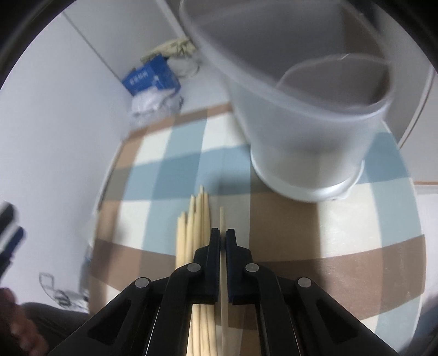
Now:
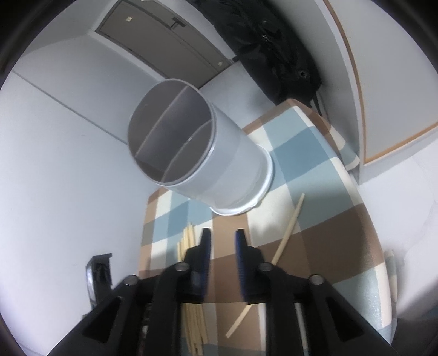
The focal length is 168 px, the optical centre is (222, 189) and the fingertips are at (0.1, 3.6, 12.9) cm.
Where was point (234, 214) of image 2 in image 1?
[296, 199]
